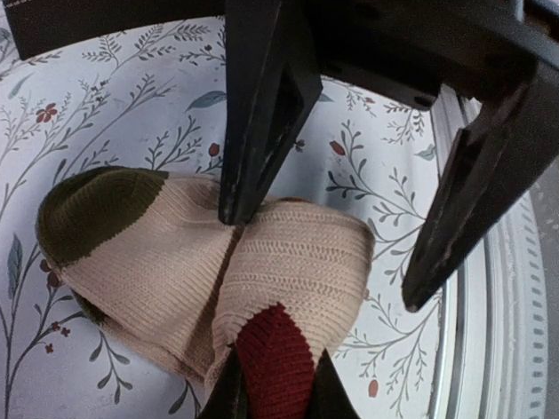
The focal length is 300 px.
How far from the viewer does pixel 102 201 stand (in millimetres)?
93

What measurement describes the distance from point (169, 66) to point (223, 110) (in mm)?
49

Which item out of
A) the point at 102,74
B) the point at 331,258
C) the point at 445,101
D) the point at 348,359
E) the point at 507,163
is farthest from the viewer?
the point at 445,101

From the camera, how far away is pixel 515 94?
0.06 m

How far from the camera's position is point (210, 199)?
11.9 cm

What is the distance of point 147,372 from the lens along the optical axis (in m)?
0.10

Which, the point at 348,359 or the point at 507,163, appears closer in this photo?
the point at 507,163

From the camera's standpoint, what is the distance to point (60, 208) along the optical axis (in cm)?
8.6

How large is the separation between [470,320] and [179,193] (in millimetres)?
170

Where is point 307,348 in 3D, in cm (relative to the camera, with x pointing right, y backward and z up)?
(0.7, -7.3, -3.6)

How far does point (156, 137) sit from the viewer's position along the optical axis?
0.458 feet

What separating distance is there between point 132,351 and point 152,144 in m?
0.10

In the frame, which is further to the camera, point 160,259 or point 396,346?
point 396,346

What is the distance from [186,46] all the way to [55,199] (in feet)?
0.45

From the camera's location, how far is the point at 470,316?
14.7 centimetres

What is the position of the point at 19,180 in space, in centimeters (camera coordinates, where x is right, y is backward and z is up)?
(-12.5, -10.8, 1.3)

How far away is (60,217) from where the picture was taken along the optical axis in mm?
84

